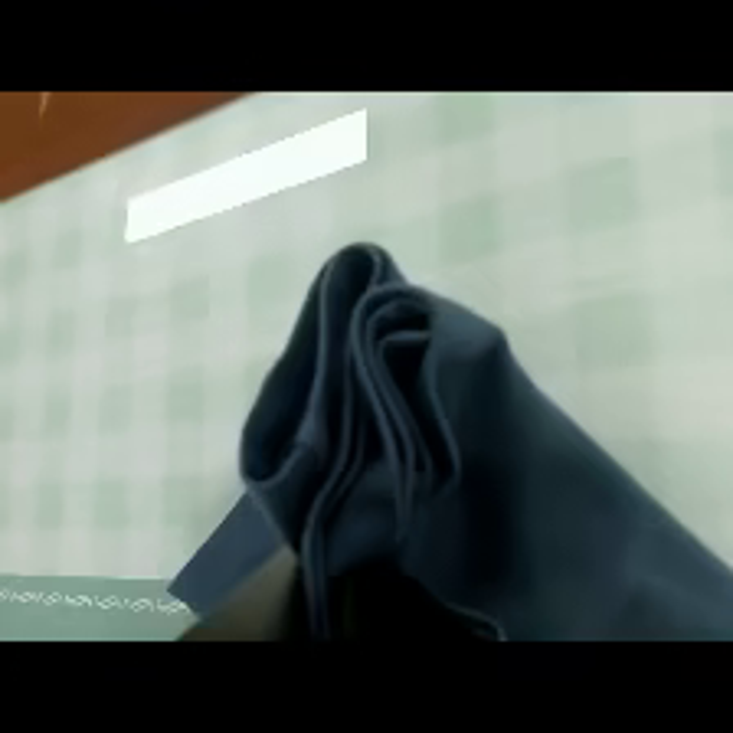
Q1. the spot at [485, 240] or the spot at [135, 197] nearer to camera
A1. The spot at [485, 240].

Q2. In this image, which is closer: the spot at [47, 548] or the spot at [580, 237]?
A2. The spot at [580, 237].

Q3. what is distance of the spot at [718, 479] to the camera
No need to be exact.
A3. About 0.35 m.

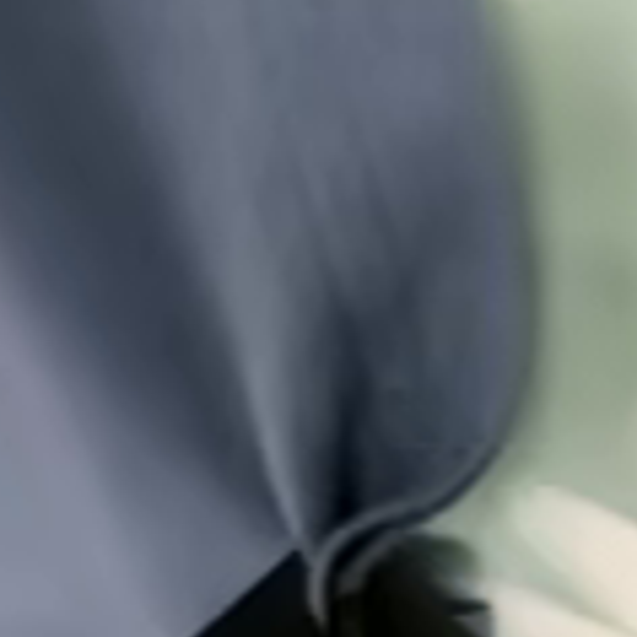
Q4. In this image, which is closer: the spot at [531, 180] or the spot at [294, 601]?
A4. The spot at [531, 180].

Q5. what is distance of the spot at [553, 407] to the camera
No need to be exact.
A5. About 0.15 m.

